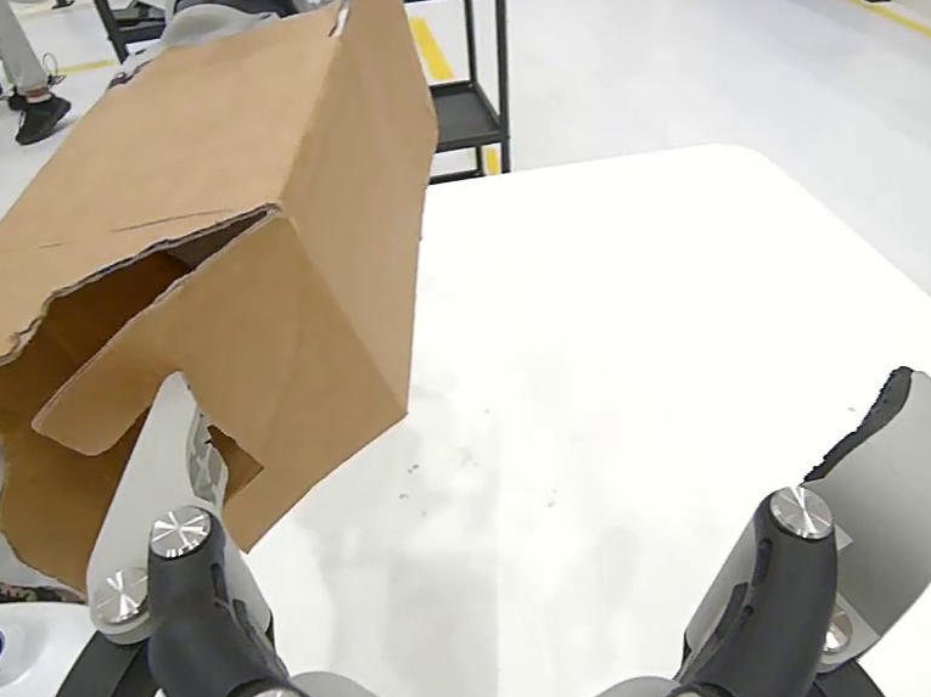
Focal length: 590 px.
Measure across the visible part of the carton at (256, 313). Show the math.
Physical size ≈ 12.4 cm
Edges: (82, 119), (371, 442)
Apparent size = sqrt((371 - 82)^2 + (442 - 119)^2) = 433 px
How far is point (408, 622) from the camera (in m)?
0.319
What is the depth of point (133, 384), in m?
0.124
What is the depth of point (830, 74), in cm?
244.4
